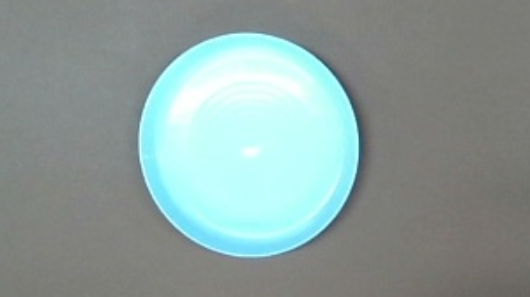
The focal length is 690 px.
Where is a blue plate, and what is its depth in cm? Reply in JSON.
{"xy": [249, 126], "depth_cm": 58.0}
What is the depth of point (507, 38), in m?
0.563
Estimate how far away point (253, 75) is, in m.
0.570
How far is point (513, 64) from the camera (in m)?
0.567
